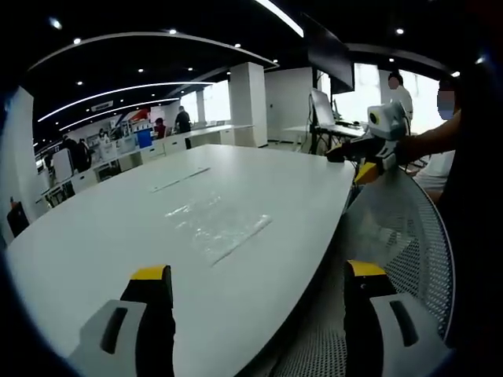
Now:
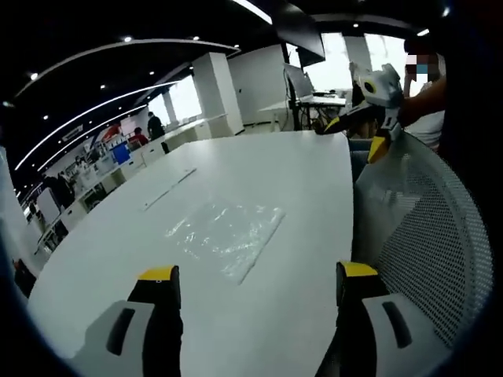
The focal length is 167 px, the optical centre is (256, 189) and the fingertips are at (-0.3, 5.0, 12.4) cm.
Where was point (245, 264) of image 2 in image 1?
[224, 251]
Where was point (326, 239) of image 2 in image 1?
[301, 248]
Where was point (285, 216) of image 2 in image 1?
[271, 223]
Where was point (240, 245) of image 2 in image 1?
[225, 236]
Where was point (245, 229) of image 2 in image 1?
[234, 225]
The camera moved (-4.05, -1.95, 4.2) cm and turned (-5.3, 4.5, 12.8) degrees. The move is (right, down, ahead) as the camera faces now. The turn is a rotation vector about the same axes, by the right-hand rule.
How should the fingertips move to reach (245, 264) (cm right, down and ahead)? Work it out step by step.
In image 1: (224, 251)
Lens distortion: small
Without the rotation = (224, 251) rotated by (5.3, -4.5, -12.8) degrees = (224, 242)
Shift in y = 242 − 264 = -22 px
Pixels from centre = 242 − 189 = 53 px
Depth = (focal length × move down − pixels from centre × move ahead) / shift = (167 × (-1.95) − 53 × 4.2) / (-22) = (-325.65 − 222.6) / (-22) = -548.25 / (-22) = 24.9 cm
Right of the camera ≈ -1.8 cm
Down from the camera ≈ 12.2 cm
Offset = (right, down, depth) − fingertips = (-1.8, 12.2, 24.9) − (-0.3, 5.0, 12.4) = (-1.5, 7.2, 12.5) cm
Would the fingertips close on that exact spot? no
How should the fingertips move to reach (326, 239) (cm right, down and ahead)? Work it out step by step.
In image 1: (301, 248)
Lens distortion: too large to triangulate
Depth by eye ≈ 25.7 cm
Right of the camera ≈ 11.9 cm
Down from the camera ≈ 8.5 cm
Offset = (right, down, depth) − fingertips = (11.9, 8.5, 25.7) − (-0.3, 5.0, 12.4) = (12.2, 3.5, 13.3) cm
Would the fingertips close on that exact spot? no
